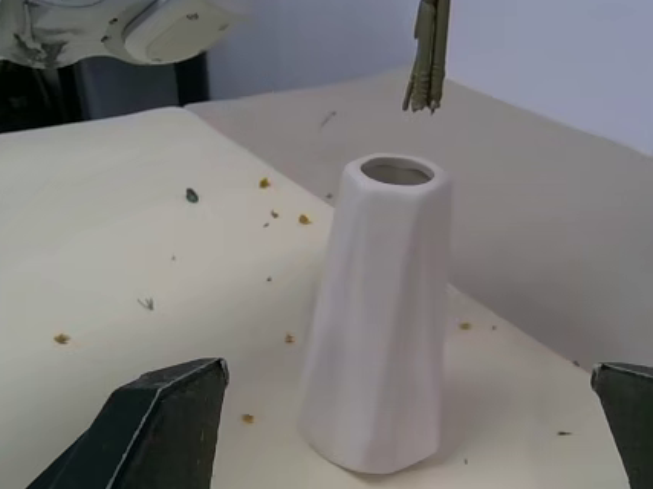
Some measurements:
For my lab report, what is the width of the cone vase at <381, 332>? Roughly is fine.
About 6 cm
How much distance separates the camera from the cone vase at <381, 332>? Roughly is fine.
About 26 cm
